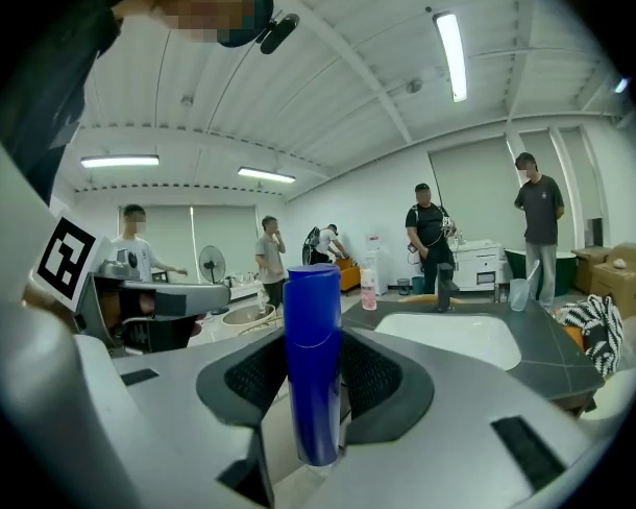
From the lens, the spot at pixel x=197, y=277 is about 3.02 meters away.
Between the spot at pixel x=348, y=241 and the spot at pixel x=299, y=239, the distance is 1.57 meters.
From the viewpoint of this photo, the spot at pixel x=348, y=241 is 3.37 meters away.
